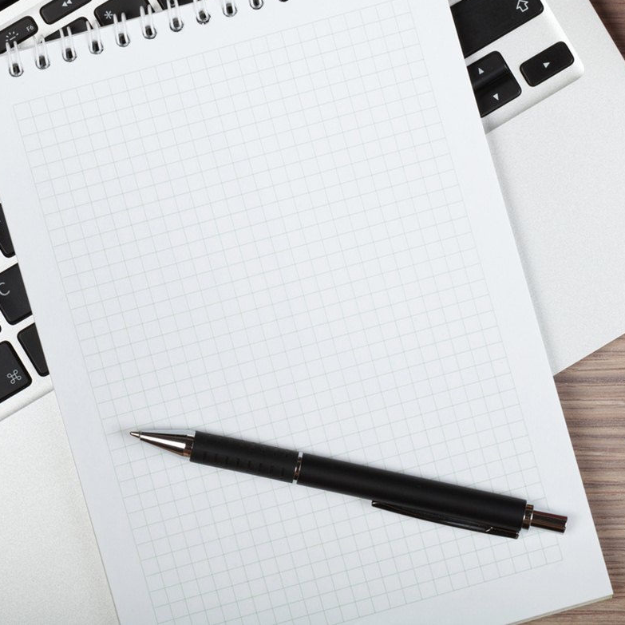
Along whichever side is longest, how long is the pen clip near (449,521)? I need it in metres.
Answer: around 0.045 metres
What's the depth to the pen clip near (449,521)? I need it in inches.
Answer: Its depth is about 14.5 inches.
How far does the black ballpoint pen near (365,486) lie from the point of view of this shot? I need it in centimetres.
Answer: Depth: 36.6 centimetres.
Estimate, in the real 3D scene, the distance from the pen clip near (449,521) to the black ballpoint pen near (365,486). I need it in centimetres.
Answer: 2.8 centimetres
